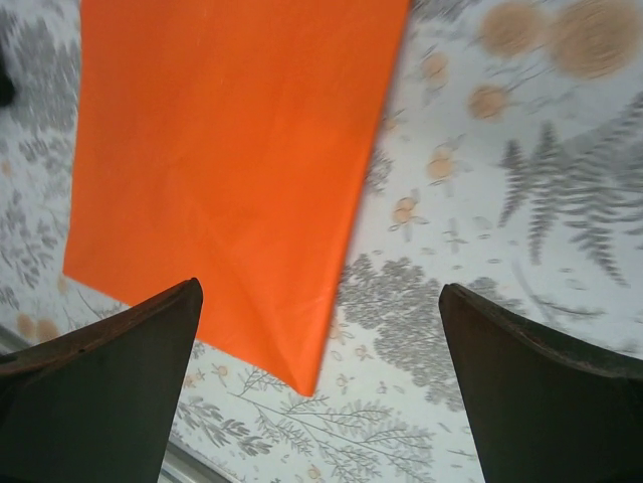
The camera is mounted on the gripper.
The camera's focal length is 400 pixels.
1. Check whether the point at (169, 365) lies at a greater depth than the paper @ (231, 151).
No.
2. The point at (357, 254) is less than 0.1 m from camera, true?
No.
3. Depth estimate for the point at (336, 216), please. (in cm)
26.7 cm.
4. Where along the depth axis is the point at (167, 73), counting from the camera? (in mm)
312 mm.
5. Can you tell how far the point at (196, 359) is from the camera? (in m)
0.337 m.
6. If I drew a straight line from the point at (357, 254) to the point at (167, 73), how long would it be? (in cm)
20.9 cm.
